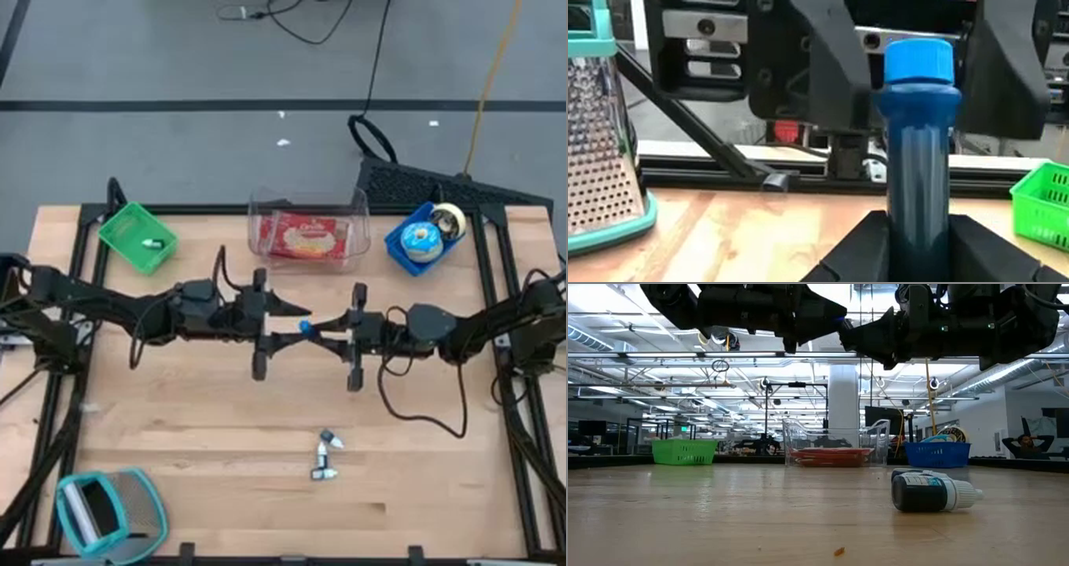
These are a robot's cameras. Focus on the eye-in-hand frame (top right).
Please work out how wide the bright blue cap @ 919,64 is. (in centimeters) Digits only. 1.0
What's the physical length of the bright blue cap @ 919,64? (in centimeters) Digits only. 1.6
